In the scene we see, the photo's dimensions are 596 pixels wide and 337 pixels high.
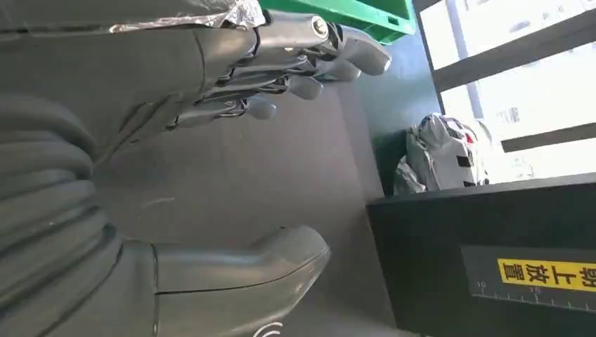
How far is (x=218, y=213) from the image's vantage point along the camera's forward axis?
0.709 feet

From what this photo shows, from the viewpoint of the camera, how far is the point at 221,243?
0.212 meters

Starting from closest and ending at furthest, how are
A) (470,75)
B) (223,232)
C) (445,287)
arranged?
(223,232), (445,287), (470,75)

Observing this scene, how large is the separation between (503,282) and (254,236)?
22.3 centimetres

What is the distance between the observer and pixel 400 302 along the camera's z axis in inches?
13.46

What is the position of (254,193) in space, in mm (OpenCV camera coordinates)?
(-39, 19, 243)

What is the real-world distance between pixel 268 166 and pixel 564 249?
0.792 feet

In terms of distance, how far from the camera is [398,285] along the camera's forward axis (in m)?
0.340

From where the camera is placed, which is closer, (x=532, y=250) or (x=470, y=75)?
(x=532, y=250)

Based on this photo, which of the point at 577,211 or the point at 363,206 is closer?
the point at 577,211

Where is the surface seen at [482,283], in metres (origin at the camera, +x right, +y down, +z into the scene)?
(0.166, 0.105, 0.276)

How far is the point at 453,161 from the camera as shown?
1.393 feet

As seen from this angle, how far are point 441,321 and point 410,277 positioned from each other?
0.167ft

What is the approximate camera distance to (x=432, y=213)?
0.298m

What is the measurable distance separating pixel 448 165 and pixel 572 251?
0.688 ft

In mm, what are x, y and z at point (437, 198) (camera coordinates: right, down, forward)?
(131, 28, 294)

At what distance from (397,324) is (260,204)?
0.773 feet

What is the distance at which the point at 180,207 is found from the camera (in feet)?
0.648

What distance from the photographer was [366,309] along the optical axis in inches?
12.49

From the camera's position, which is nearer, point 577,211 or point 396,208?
point 577,211

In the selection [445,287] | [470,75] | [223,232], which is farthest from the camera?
[470,75]

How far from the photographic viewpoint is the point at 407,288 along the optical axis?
33.3 centimetres

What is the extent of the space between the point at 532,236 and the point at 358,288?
164 millimetres
